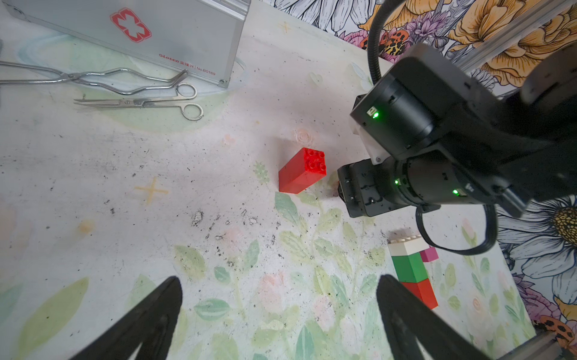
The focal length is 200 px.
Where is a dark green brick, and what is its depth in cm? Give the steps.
Location: (409, 266)
Edges: (396, 271), (423, 264)
Span in pixels = sqrt((423 - 396)^2 + (271 - 264)^2) = 28 px
Actual span ≈ 4.4 cm
Distance = focal length * actual span / span in pixels = 200 * 4.4 / 28 = 31.4 cm
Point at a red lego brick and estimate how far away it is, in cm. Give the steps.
Location: (303, 170)
Edges: (292, 157), (310, 185)
Span in pixels = sqrt((310 - 292)^2 + (185 - 157)^2) = 33 px
Actual span ≈ 4.2 cm
Distance = focal length * actual span / span in pixels = 200 * 4.2 / 33 = 25.5 cm
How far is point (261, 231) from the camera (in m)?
0.273
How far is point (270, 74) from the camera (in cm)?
38.9
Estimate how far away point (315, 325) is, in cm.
26.1
